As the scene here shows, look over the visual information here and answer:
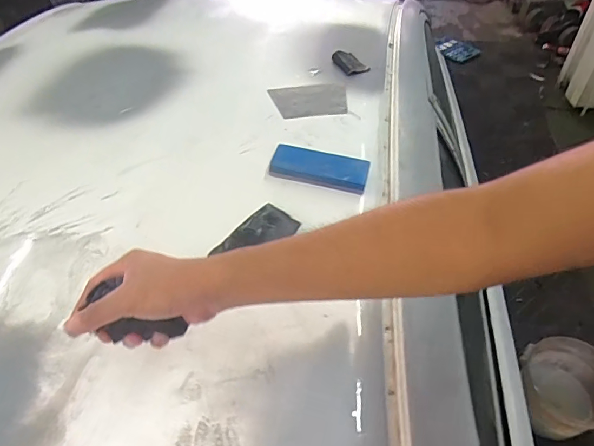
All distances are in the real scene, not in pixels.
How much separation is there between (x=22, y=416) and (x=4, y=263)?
7.86 inches

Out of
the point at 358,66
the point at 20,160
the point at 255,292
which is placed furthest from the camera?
the point at 358,66

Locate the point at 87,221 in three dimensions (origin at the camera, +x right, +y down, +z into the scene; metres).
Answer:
(-0.286, -0.002, 0.577)

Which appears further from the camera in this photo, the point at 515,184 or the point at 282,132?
the point at 282,132

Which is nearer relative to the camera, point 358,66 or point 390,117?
point 390,117

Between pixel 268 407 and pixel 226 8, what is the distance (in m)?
1.073

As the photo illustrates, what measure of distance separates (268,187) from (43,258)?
31.3cm

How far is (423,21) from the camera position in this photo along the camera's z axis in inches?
50.73

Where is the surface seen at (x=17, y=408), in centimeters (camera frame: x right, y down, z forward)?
(-29.7, 19.7, 44.7)

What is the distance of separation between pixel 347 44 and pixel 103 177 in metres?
0.662

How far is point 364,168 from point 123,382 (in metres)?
0.414

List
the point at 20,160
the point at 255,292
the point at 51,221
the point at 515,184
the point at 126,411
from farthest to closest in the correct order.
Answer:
the point at 20,160, the point at 51,221, the point at 126,411, the point at 255,292, the point at 515,184

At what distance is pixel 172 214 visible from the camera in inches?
23.32

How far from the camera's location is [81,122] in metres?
0.716

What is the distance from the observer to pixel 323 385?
0.471m

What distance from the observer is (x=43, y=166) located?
641 millimetres

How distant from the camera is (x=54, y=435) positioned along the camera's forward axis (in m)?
0.433

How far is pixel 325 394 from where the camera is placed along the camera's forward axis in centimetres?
46.8

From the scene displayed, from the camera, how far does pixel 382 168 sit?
2.164 feet

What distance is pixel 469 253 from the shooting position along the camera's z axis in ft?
1.026

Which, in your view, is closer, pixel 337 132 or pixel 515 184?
pixel 515 184

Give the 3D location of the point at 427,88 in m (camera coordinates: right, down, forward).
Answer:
(0.268, -0.276, 0.866)

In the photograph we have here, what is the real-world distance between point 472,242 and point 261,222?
0.316m
